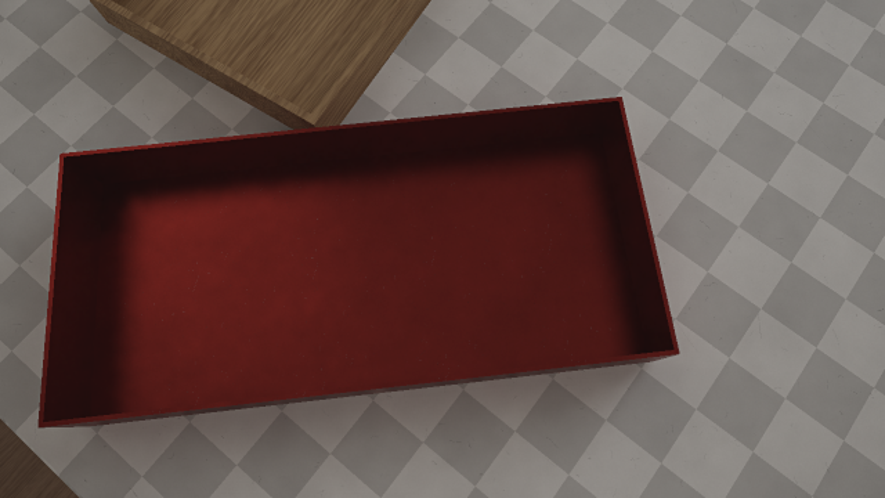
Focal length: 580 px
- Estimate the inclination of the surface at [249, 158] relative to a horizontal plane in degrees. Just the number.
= 90
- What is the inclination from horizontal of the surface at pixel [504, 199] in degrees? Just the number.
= 0
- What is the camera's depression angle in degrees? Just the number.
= 74
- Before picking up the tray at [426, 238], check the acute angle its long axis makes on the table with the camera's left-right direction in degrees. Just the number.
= 6
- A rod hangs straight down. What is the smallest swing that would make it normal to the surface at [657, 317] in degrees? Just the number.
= 90
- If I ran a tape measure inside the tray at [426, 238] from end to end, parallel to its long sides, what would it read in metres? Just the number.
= 0.32
